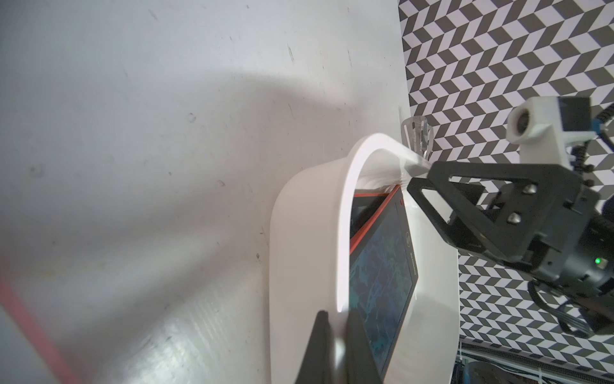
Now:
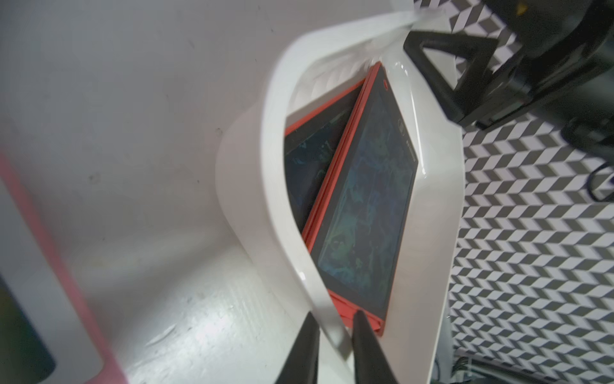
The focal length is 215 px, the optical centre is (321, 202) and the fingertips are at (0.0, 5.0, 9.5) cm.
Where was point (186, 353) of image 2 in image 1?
[166, 366]
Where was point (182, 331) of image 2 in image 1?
[160, 342]
